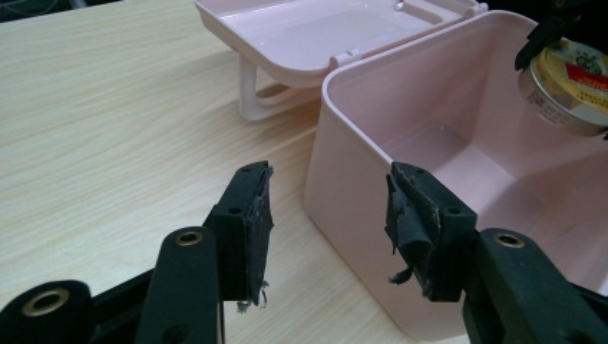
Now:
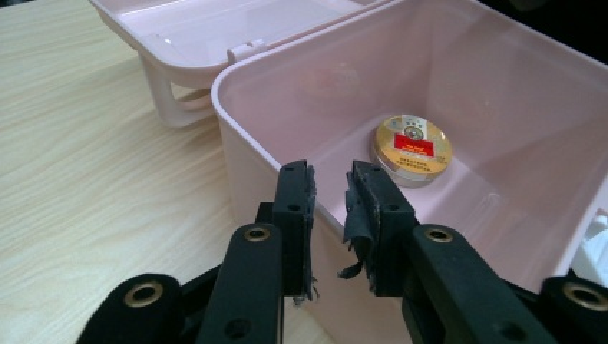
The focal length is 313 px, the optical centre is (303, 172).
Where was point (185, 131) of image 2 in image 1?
[256, 124]
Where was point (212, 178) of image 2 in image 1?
[281, 168]
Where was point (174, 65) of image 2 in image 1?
[281, 65]
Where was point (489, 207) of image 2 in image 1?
[534, 216]
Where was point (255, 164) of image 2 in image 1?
[356, 152]
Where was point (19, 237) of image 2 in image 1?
[121, 203]
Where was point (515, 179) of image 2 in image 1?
[561, 192]
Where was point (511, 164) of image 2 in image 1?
[559, 177]
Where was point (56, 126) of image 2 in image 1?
[146, 112]
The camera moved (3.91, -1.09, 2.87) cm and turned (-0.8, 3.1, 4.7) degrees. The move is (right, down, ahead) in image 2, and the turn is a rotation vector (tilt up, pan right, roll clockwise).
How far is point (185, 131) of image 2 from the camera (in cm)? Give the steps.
Match in image 1: (256, 124)
Lens distortion: small
Corrected for the turn = (256, 124) rotated by (0.8, -3.1, -4.7) degrees = (234, 124)
Parallax in x = 234 − 185 = 49 px
Pixels from centre = 234 − 303 = -69 px
Depth = (focal length × move right − pixels from centre × move ahead) ÷ parallax = (313 × 3.91 − (-69) × 2.87) ÷ 49 = (1223.83 − (-198.03)) ÷ 49 = 1421.86 ÷ 49 = 29.0 cm
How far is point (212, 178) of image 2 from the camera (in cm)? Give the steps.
Match in image 1: (281, 168)
Lens distortion: small
Corrected for the turn = (281, 168) rotated by (0.8, -3.1, -4.7) degrees = (263, 166)
Parallax in x = 263 − 212 = 51 px
Pixels from centre = 263 − 303 = -40 px
Depth = (focal length × move right − pixels from centre × move ahead) ÷ parallax = (313 × 3.91 − (-40) × 2.87) ÷ 51 = (1223.83 − (-114.8)) ÷ 51 = 1338.63 ÷ 51 = 26.2 cm
